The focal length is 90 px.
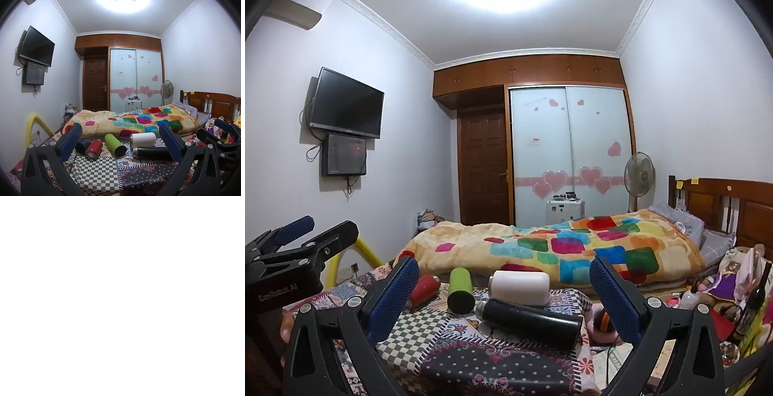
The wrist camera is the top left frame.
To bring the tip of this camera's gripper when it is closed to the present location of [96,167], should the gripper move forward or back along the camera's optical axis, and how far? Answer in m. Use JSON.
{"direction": "forward", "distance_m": 0.162}

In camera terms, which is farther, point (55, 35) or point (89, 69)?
point (89, 69)

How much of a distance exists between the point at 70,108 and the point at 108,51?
173.9 centimetres

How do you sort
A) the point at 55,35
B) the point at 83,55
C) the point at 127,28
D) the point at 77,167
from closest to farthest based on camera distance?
the point at 77,167 → the point at 55,35 → the point at 127,28 → the point at 83,55

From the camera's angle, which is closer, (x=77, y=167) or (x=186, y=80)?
(x=77, y=167)

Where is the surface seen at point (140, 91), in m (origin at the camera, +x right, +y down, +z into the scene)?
(0.507, -0.156, 2.398)

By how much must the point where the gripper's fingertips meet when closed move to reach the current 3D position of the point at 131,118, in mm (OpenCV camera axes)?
(128, 199, 878)

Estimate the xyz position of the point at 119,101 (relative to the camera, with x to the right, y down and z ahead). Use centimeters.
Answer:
(-3.8, 12.4, 240.7)

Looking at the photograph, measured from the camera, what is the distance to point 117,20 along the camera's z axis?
1640 millimetres

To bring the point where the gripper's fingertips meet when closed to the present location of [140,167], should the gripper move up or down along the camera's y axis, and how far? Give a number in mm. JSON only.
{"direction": "down", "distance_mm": 254}

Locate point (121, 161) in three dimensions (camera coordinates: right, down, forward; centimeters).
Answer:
(0.2, 28.9, 34.6)

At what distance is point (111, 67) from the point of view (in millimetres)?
2336

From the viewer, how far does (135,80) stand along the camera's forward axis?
2381 mm

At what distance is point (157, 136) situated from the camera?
0.76m

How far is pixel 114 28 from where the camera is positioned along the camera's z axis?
2.01 meters

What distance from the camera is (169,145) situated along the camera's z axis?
0.273 feet

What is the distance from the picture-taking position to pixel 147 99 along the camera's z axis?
94.86 inches

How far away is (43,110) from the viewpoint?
108.4cm

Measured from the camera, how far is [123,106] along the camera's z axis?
2.41 m

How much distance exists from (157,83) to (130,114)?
1.66m

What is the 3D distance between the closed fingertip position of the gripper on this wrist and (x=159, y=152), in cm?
32.5

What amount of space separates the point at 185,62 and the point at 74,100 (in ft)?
9.76

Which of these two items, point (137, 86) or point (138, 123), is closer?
point (138, 123)

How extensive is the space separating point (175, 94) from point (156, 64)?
1.01 meters

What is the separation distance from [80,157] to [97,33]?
2.82 meters

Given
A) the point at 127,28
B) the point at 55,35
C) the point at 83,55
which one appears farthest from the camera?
the point at 83,55

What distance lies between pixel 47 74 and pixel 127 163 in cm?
169.3
